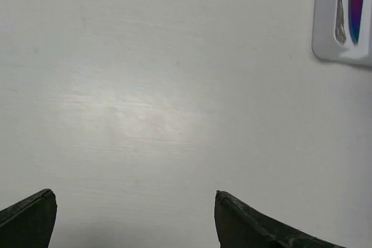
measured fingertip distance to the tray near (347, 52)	372 mm
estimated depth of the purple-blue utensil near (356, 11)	367 mm
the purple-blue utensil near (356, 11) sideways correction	Right: 276 mm
